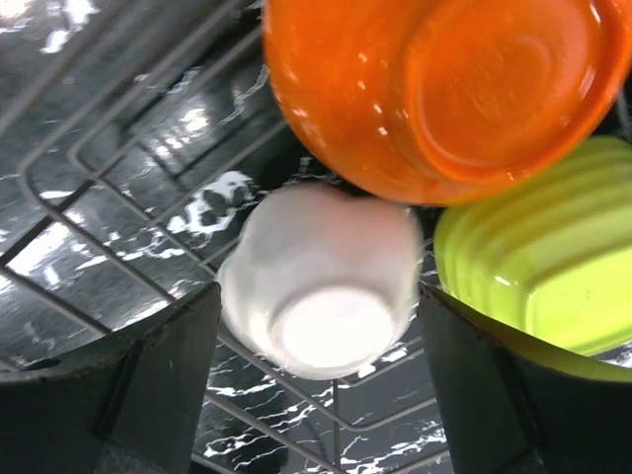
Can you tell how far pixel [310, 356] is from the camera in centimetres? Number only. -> 15.7
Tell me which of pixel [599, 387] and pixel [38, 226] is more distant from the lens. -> pixel [38, 226]
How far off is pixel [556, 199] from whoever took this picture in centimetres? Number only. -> 15.3
